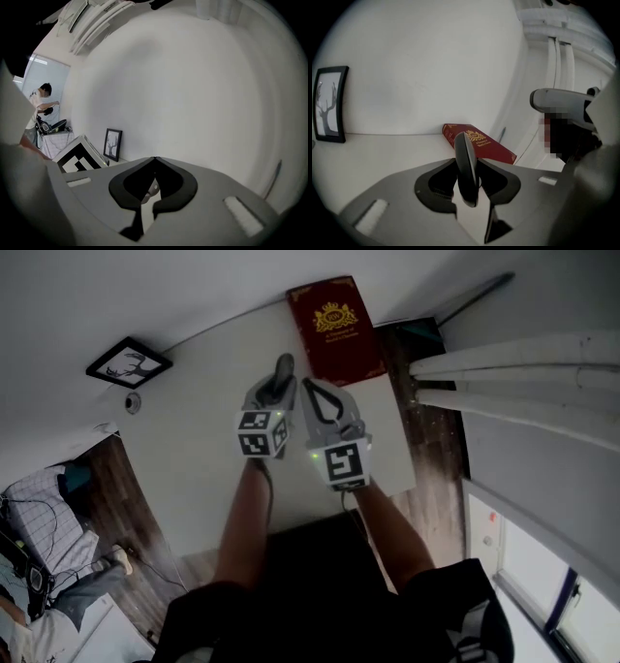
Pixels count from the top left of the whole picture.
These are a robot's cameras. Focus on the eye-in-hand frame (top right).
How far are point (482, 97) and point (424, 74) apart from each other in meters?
0.300

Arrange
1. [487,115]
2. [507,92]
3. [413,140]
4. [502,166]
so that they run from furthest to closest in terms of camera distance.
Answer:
[507,92]
[487,115]
[413,140]
[502,166]

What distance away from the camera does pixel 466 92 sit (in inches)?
12.13

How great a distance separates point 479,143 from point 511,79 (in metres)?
0.612

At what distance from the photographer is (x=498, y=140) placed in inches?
35.11

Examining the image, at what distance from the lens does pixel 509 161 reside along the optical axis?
18.9cm

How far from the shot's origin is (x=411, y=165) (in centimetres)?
13.4

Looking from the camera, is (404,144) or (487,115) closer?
(404,144)

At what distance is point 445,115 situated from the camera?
0.294 meters

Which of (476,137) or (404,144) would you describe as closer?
(404,144)

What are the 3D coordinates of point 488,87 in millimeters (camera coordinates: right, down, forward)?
(126, -202, 381)

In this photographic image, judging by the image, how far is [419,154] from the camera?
0.575 ft

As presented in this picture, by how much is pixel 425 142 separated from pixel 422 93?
16.4 cm

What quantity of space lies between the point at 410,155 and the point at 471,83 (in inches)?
13.85

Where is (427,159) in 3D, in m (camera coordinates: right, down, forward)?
(-0.106, 0.101, 0.173)

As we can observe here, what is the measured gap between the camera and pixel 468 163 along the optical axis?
0.250 ft

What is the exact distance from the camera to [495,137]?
849 mm
